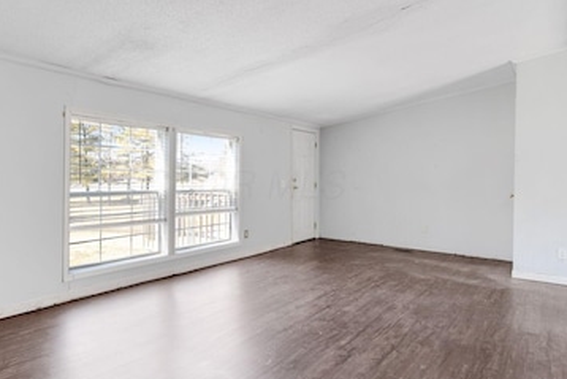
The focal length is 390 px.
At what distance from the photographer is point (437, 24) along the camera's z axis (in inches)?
140

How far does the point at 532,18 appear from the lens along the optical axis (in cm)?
370

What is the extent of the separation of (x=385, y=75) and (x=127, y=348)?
4.02m

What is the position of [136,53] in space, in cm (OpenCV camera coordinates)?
(-128, -117, 321)

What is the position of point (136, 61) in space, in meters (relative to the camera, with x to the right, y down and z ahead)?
(-1.34, -1.16, 3.37)

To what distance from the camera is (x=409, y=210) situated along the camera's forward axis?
6.73 meters

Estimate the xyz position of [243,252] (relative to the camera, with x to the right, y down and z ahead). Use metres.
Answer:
(-0.63, 0.93, 5.71)

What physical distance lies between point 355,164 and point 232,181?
265cm

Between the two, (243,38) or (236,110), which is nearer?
(243,38)

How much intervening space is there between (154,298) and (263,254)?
2.53 meters

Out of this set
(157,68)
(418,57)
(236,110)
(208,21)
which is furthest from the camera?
(236,110)

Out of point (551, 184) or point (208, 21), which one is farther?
point (551, 184)

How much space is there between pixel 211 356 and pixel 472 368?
163 cm

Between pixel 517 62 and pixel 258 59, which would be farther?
pixel 517 62

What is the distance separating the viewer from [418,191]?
21.8 ft

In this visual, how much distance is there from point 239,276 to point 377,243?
326cm

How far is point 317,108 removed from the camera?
603cm

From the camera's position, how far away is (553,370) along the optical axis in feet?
8.50

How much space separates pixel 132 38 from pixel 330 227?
17.9 ft

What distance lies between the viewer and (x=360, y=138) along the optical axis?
283 inches

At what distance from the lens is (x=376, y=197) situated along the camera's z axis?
23.2 ft

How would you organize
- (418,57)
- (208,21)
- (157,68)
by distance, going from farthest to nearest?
(418,57) → (157,68) → (208,21)

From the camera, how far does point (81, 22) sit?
102 inches
